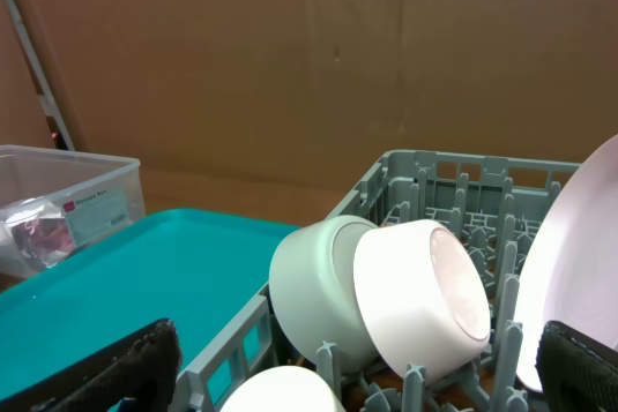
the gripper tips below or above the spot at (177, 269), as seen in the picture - Below.
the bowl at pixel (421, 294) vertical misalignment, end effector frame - 7.4 cm down.
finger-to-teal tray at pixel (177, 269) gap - 42.1 cm.
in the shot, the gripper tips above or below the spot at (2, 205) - Below.
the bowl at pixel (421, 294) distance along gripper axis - 11.2 cm.
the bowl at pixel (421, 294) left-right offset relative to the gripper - 3.8 cm right.
